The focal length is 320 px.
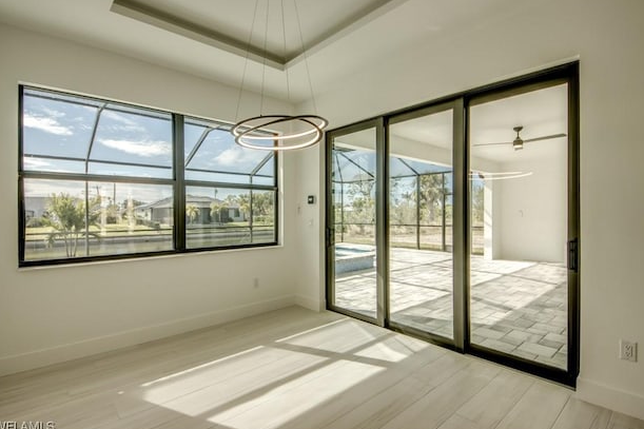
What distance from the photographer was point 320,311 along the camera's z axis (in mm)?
4445

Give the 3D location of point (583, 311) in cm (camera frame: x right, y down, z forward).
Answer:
(187, 70, 234)

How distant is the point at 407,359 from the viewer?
2.98m

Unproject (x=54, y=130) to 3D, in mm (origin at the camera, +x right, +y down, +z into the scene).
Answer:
(-2543, -801, 3059)

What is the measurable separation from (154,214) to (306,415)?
8.80 ft

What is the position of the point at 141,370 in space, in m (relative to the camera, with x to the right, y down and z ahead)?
(-1.57, 1.36, 2.81)

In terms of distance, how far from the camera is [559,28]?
243cm

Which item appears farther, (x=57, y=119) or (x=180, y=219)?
(x=180, y=219)

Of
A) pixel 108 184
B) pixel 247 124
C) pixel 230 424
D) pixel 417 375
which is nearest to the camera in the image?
pixel 230 424

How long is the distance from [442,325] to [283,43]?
337 centimetres

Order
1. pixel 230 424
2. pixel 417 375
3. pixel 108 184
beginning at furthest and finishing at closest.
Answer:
pixel 108 184 > pixel 417 375 > pixel 230 424

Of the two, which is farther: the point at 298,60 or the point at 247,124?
the point at 247,124

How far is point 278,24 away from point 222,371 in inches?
126

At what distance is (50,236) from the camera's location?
9.90ft

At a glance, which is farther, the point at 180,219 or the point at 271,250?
the point at 271,250

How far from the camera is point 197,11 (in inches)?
113

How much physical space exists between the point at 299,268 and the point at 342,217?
107 cm

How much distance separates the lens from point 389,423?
82.0 inches

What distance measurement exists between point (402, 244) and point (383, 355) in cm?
122

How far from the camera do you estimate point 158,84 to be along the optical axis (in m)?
3.56

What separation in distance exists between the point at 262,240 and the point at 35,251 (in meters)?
2.44

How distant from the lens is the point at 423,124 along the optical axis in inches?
137

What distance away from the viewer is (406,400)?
2.34 m
